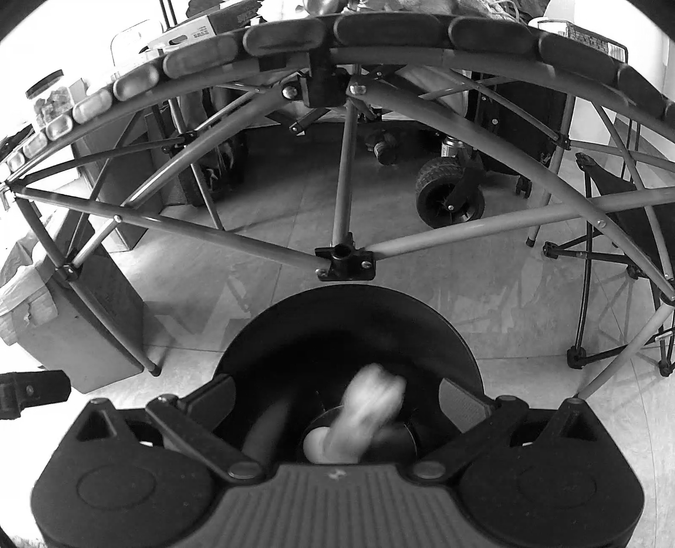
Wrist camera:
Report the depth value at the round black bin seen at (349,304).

29.5 centimetres

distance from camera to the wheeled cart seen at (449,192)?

65.9 centimetres

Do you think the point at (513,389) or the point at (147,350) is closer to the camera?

The point at (513,389)

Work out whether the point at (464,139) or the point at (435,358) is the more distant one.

The point at (435,358)

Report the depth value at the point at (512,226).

20.6 centimetres

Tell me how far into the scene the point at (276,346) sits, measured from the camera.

30.0 centimetres

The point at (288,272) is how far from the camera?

69.2 centimetres

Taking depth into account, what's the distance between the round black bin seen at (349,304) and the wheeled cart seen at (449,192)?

50.8 centimetres

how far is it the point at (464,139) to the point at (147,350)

69.3 centimetres

